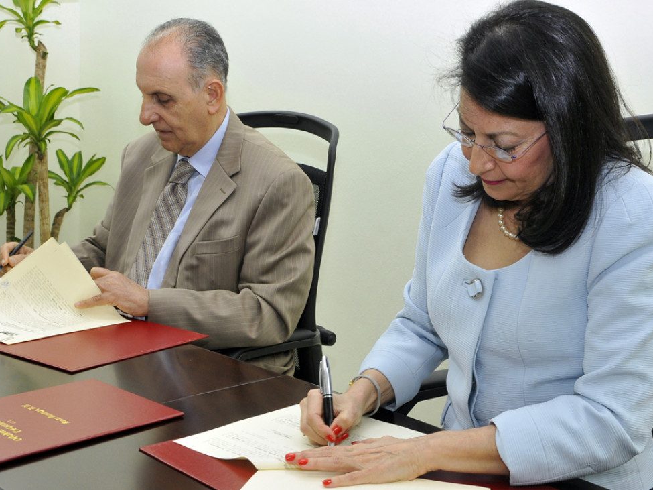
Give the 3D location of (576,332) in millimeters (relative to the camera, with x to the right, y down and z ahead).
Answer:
(367, 129, 1062)

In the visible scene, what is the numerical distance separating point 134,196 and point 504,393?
1.33m

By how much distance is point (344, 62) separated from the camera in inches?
109

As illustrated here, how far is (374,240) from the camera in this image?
2768 millimetres

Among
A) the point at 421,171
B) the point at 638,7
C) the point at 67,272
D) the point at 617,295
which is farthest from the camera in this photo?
the point at 421,171

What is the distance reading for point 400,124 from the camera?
103 inches

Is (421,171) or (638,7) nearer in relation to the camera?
(638,7)

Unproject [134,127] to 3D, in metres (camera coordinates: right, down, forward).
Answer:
(-0.99, -0.61, 3.66)

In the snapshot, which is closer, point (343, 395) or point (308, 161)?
point (343, 395)

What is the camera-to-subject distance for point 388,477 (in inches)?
34.4

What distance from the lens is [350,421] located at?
1.03 metres

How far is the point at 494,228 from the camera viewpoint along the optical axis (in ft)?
3.95

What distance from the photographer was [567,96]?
39.0 inches

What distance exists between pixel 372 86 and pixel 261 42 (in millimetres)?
627

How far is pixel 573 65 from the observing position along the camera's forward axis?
3.26ft

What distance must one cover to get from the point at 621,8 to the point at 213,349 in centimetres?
154

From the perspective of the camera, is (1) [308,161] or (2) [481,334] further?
(1) [308,161]

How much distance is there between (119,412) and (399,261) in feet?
5.78

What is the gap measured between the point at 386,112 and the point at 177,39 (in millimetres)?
984

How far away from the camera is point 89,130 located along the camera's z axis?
3.90 metres

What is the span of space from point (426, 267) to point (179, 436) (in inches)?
21.5

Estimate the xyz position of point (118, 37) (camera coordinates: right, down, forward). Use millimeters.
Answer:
(-1073, -1073, 3660)

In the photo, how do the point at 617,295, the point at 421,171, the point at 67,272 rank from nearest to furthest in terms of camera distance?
the point at 617,295 → the point at 67,272 → the point at 421,171
